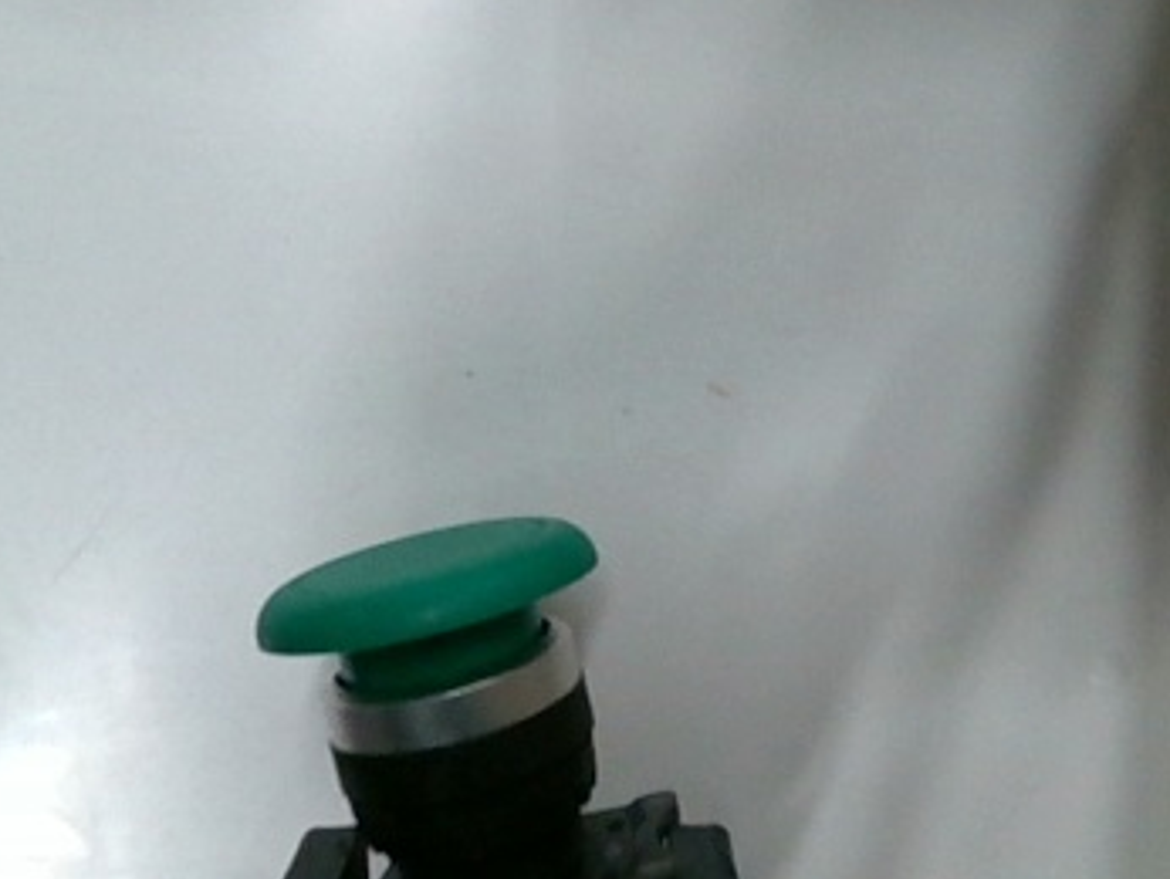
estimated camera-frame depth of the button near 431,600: 13.9cm
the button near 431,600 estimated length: 3.5cm
